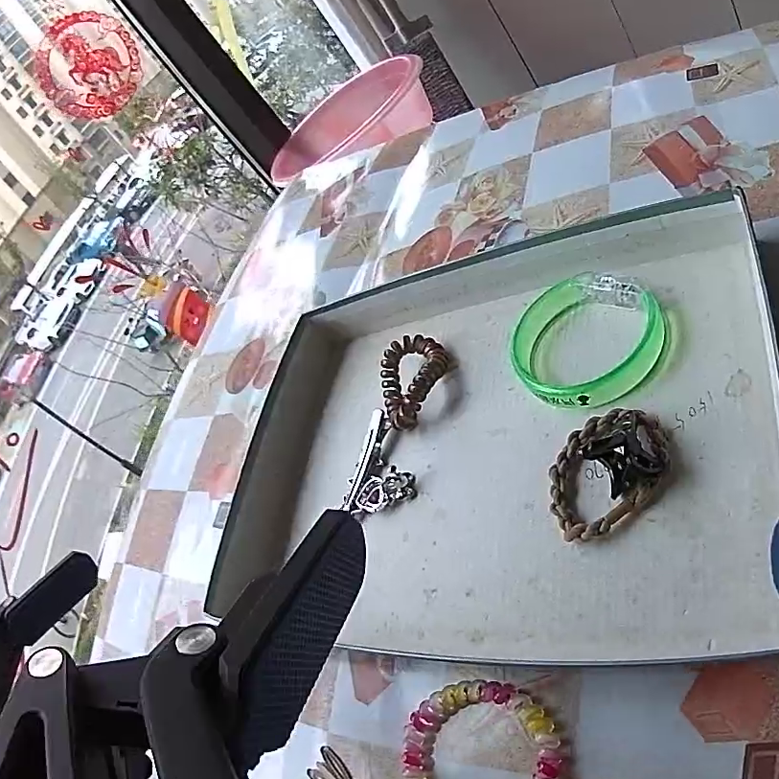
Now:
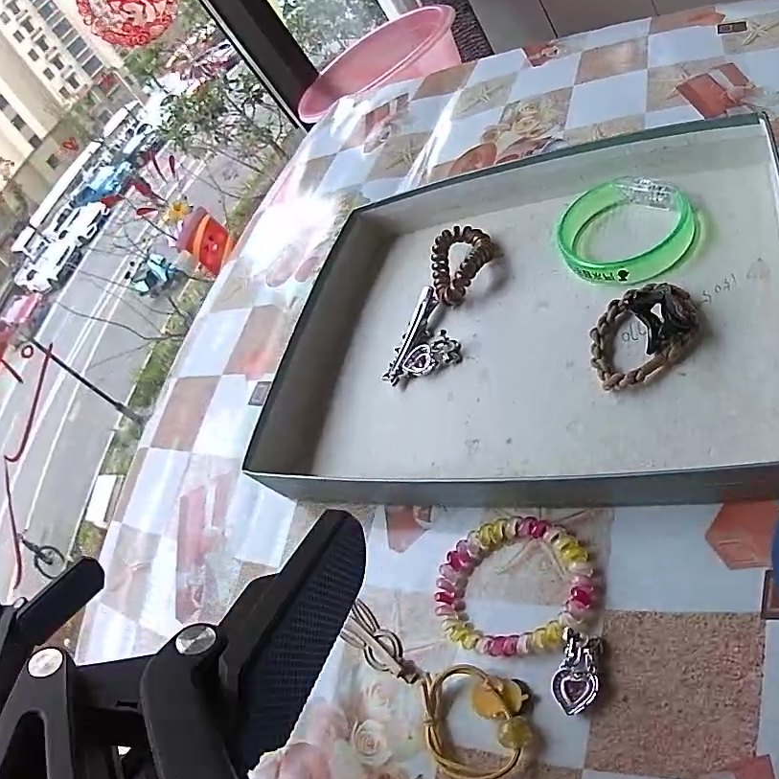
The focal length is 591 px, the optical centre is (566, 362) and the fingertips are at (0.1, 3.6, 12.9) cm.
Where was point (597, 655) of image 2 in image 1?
out of view
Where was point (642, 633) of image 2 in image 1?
out of view
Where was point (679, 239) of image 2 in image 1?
[647, 349]
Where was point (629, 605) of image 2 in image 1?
[599, 776]
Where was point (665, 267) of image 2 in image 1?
[631, 386]
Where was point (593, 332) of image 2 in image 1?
[552, 470]
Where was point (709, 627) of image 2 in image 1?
out of view
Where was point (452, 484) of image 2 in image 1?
[411, 644]
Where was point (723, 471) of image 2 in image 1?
[697, 643]
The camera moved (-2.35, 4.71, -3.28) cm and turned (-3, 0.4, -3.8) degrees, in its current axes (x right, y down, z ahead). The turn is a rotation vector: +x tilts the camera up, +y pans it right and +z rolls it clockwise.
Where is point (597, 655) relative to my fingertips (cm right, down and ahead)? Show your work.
Same point in image 1: out of view, so can't triangulate
Depth by eye ≈ 20.9 cm
Right of the camera ≈ 1.2 cm
Down from the camera ≈ 11.3 cm
Offset = (right, down, depth) − fingertips = (1.2, 11.3, 20.9) − (0.1, 3.6, 12.9) = (1.1, 7.7, 8.0) cm
Would closing now pinch that exact spot? no
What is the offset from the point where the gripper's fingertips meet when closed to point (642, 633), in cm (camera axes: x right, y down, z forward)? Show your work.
Same point in image 1: out of view, so can't triangulate
Depth by eye ≈ 20.9 cm
Right of the camera ≈ 2.9 cm
Down from the camera ≈ 10.4 cm
Offset = (right, down, depth) − fingertips = (2.9, 10.4, 20.9) − (0.1, 3.6, 12.9) = (2.8, 6.8, 8.0) cm
Would closing now pinch that exact spot? no
